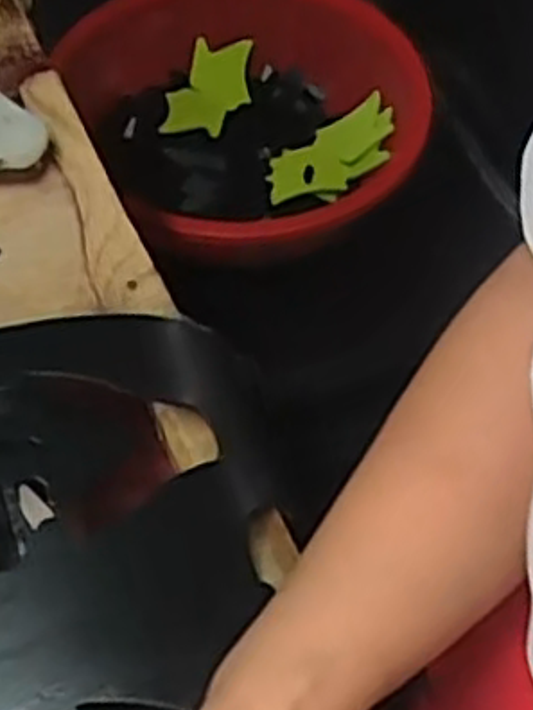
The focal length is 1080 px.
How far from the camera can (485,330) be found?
1.330ft

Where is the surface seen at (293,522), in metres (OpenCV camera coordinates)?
(0.012, 0.076, 0.506)

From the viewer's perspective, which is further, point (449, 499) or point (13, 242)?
point (13, 242)

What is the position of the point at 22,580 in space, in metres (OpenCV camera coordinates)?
(-0.098, 0.089, 0.440)

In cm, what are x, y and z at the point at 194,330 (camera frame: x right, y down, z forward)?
(-3.7, -1.3, 56.0)

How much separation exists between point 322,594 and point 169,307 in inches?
9.06

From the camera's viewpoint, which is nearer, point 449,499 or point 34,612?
point 449,499

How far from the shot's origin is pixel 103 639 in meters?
0.426

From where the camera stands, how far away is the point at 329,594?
36.5 cm

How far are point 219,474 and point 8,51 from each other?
13.84 inches

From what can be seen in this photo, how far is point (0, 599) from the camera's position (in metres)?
0.437

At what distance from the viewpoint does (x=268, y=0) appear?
120.3 cm

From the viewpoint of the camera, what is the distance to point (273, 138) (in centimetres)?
120.4

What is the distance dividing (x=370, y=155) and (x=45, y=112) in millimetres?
587

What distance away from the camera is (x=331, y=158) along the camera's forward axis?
117.7 cm

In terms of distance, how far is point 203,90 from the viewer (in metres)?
1.248

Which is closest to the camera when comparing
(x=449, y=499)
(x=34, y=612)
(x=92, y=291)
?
(x=449, y=499)

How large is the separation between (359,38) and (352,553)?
2.886 ft

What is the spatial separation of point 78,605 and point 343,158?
823 mm

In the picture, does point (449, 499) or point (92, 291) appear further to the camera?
point (92, 291)

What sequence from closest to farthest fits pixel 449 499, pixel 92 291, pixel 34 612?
1. pixel 449 499
2. pixel 34 612
3. pixel 92 291

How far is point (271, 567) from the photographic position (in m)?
0.484

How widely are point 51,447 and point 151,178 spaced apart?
2.256 feet
